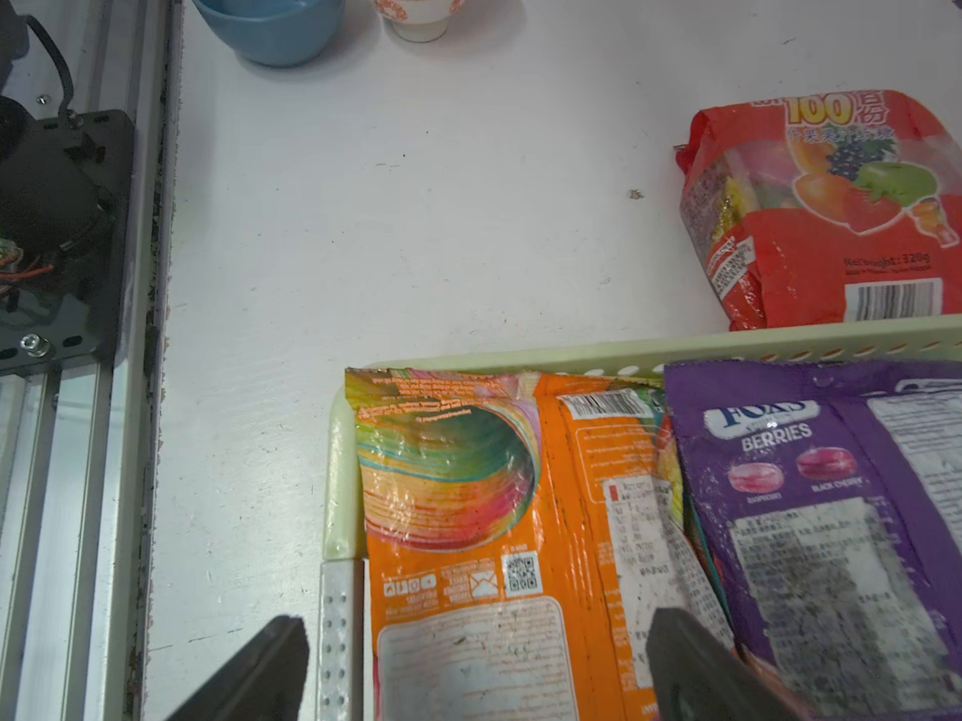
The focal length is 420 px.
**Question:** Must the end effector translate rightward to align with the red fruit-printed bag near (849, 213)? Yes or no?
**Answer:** Yes.

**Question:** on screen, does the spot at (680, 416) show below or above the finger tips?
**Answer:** Above.

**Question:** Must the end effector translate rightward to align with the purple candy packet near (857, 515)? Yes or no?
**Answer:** Yes.

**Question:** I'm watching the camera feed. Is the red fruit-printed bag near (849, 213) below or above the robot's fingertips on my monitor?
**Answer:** Above.

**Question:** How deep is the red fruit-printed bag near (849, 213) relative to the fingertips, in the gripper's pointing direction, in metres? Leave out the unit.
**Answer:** 0.17

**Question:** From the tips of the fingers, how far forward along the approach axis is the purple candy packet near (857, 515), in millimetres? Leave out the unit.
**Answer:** 47

